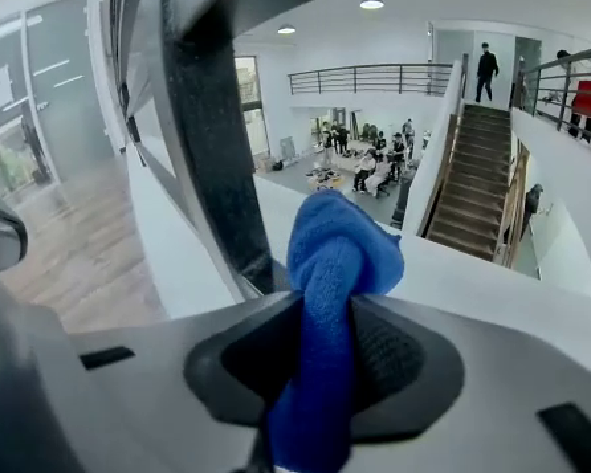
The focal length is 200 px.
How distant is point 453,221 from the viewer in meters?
2.909

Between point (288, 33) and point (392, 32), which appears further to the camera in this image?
point (288, 33)

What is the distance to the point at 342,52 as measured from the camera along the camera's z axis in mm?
4662

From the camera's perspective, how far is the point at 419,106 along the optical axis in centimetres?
401.6

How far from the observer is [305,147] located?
8720 mm

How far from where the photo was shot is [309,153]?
878.3 cm

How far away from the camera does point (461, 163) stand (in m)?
3.005

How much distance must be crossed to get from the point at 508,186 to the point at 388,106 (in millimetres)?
3957

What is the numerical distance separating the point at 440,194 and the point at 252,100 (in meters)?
7.046

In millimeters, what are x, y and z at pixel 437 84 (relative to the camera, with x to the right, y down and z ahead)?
(3816, -3994, 3513)

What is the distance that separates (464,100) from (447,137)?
90.79 inches

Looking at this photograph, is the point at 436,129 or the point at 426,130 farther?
the point at 426,130

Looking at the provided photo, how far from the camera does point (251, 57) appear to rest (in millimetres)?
5431

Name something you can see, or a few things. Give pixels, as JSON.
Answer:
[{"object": "black handrail post", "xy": [210, 125]}, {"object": "bunched blue cloth", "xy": [342, 247]}]

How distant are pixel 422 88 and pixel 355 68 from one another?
2203 mm

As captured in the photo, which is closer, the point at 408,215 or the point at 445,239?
the point at 408,215

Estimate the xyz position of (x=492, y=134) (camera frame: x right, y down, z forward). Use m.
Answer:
(4.226, -2.002, 2.668)

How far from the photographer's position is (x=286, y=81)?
6551 millimetres
